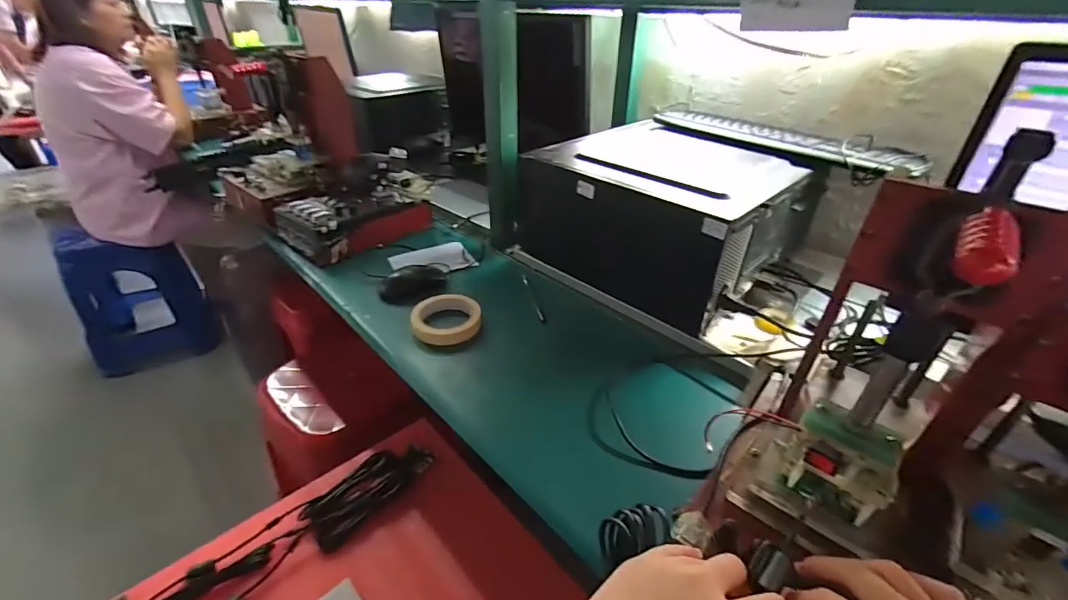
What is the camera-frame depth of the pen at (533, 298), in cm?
75.6
